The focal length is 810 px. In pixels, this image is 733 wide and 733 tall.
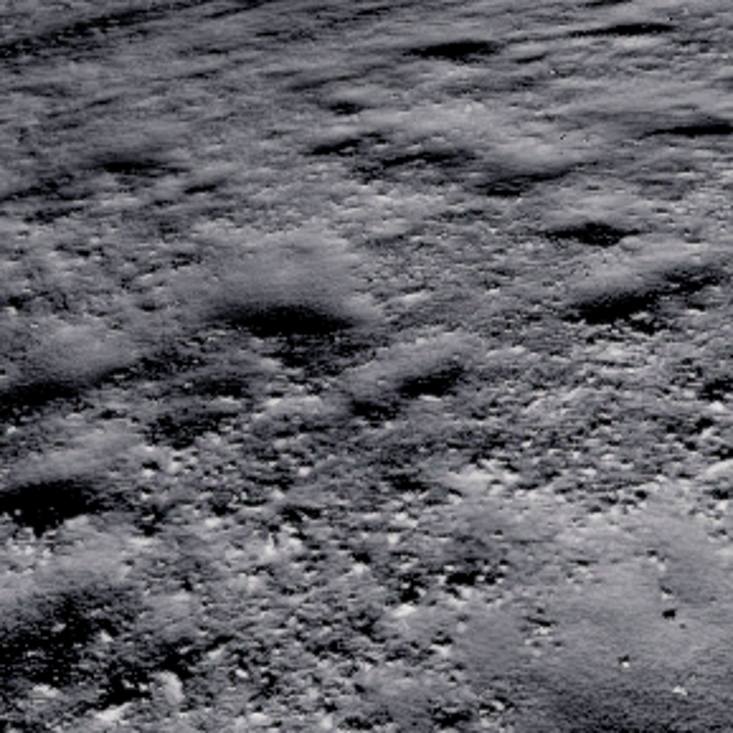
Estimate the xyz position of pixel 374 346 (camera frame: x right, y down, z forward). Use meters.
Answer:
(0.08, -0.14, 5.44)

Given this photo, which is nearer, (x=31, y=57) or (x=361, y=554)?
(x=361, y=554)

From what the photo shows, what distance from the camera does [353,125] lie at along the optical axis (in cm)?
869

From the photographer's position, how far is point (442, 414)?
474 centimetres

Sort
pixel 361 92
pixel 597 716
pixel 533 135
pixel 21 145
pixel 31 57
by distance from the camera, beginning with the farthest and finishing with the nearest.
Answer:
1. pixel 31 57
2. pixel 21 145
3. pixel 361 92
4. pixel 533 135
5. pixel 597 716

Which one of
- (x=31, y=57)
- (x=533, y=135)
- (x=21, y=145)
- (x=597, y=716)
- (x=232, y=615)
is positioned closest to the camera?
(x=597, y=716)

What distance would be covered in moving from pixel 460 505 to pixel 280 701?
1.26 meters

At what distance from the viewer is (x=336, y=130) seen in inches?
341

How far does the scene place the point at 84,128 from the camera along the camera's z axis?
10.5 meters

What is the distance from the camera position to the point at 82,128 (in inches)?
413

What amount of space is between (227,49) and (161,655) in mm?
10423

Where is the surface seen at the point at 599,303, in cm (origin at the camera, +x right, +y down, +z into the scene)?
(158, -43, 530)

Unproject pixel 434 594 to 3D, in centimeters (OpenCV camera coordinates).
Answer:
(34, 106, 381)

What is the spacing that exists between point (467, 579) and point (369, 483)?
848 millimetres

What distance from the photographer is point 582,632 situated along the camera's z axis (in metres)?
3.50

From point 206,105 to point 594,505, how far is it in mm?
7997

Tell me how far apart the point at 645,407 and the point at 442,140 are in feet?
14.2

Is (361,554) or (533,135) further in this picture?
(533,135)

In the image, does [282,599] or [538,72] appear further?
[538,72]

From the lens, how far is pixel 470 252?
617cm

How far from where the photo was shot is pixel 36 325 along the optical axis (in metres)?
6.57

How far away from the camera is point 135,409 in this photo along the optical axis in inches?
214

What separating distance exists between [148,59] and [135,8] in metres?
4.94
